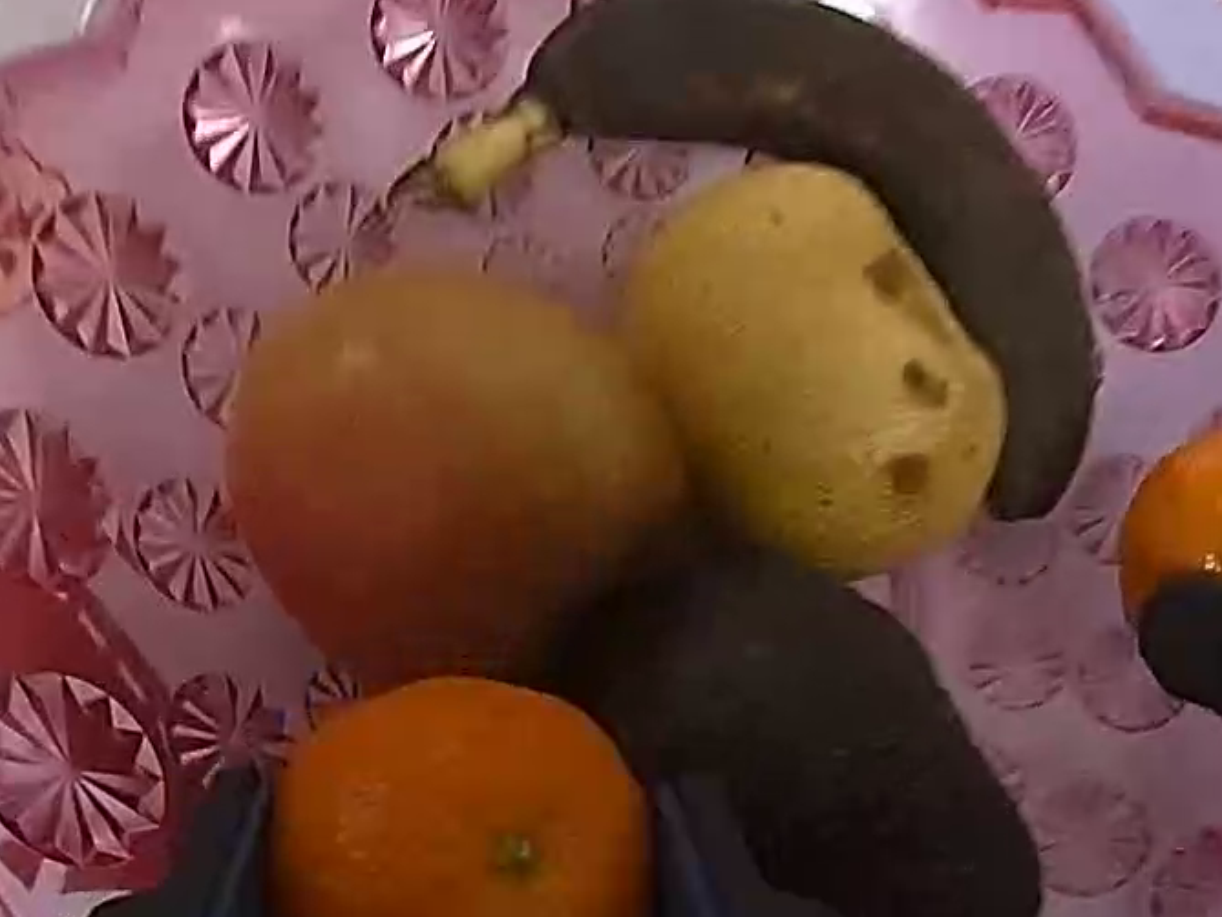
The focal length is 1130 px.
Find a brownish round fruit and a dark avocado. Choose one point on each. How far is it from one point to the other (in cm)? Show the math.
Brownish round fruit: pixel (435, 470), depth ≈ 14.2 cm
Dark avocado: pixel (833, 766), depth ≈ 14.1 cm
Offset in the image plane ≈ 6.6 cm
Depth offset = 14.2 − 14.1 = 0.1 cm
Straight-line distance = √(offset in the image plane² + depth offset²) = √(6.6² + 0.1²) = 6.6 cm
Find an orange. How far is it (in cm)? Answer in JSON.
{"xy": [461, 892], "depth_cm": 10.2}
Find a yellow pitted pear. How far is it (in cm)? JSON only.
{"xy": [800, 384], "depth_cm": 16.0}
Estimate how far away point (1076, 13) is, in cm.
19.4
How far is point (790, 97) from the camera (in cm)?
19.2
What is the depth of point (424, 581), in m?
0.145
